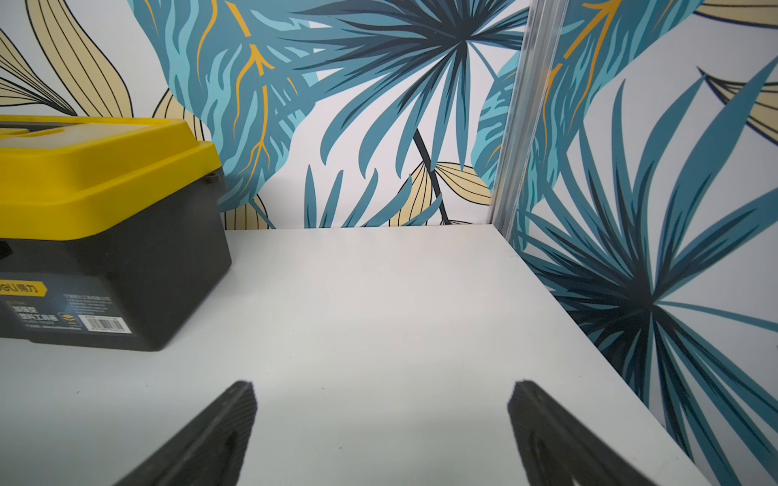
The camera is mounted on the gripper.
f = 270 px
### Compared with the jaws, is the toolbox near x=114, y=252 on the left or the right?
The answer is left.

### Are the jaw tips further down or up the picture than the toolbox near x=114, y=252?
In the picture, the jaw tips appear further down.

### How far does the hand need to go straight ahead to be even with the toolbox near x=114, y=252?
Estimated 4.6 in.

